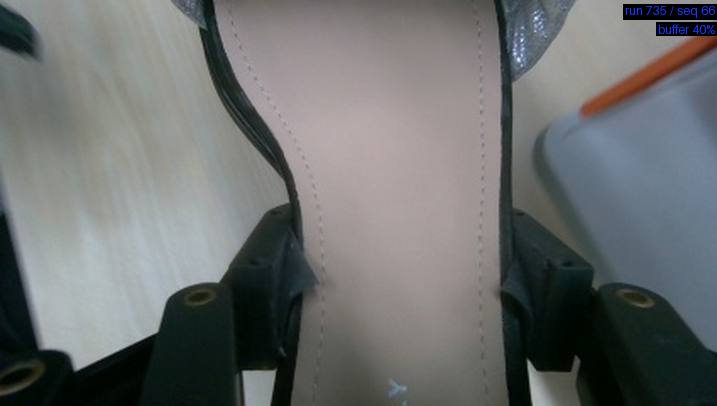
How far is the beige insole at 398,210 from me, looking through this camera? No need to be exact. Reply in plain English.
Seen from the camera, the beige insole at 398,210 lies at a depth of 3 inches.
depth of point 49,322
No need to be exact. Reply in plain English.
Along the camera's viewing axis, point 49,322 is 8 inches out.
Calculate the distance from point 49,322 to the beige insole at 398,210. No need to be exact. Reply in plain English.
Point 49,322 and the beige insole at 398,210 are 8 inches apart.
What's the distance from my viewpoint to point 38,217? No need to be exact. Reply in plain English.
Measured from the camera, point 38,217 is 8 inches away.
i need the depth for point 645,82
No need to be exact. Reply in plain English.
The camera depth at point 645,82 is 7 inches.
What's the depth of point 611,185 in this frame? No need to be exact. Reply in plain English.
Relative to the camera, point 611,185 sits at a depth of 8 inches.
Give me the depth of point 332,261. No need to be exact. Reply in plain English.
The picture puts point 332,261 at a depth of 3 inches.
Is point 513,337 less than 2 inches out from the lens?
No
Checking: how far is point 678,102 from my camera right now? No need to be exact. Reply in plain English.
The camera depth at point 678,102 is 8 inches.
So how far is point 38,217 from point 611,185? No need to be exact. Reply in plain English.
The distance separating point 38,217 and point 611,185 is roughly 12 inches.
